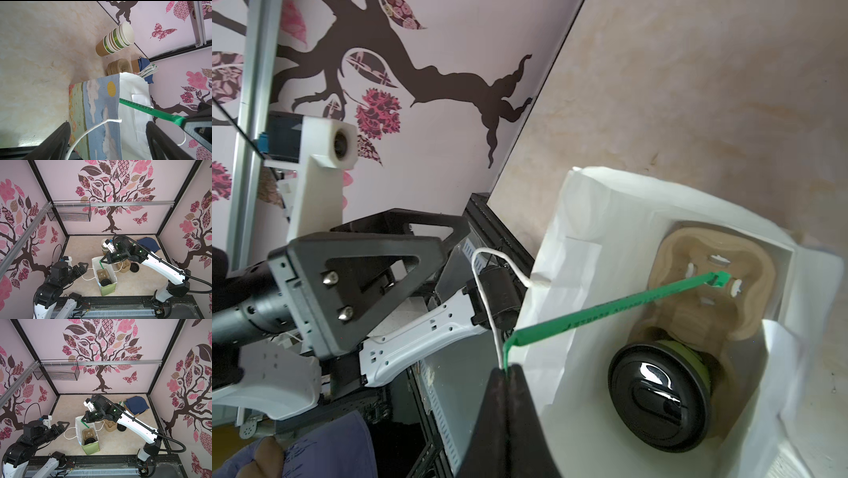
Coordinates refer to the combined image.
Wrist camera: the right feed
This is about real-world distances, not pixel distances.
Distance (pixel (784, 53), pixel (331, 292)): 492 mm
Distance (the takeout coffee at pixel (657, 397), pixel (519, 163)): 454 mm
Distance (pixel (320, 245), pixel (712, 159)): 422 mm
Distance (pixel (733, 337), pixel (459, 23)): 592 mm
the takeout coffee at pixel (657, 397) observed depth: 268 mm
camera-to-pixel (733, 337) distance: 299 mm
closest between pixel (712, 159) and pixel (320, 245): Pixel (320, 245)
